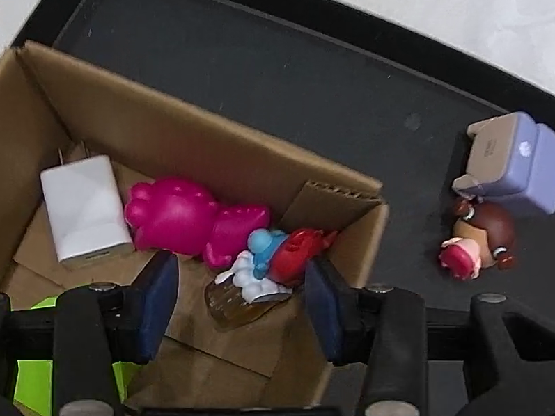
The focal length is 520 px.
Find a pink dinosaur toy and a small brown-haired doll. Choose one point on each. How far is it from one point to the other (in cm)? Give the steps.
Pink dinosaur toy: pixel (173, 213), depth ≈ 22.4 cm
Small brown-haired doll: pixel (482, 241), depth ≈ 24.3 cm
Difference in the image plane ≈ 15.4 cm
Depth difference = 24.3 - 22.4 = 1.9 cm
Distance = √(difference in the image plane² + depth difference²) = √(15.4² + 1.9²) = 15.5 cm
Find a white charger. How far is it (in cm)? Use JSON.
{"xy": [80, 190], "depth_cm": 23.9}
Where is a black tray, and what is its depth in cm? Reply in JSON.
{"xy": [304, 68], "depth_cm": 29.8}
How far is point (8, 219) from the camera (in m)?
0.22
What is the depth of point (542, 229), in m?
0.27
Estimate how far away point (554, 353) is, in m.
0.07
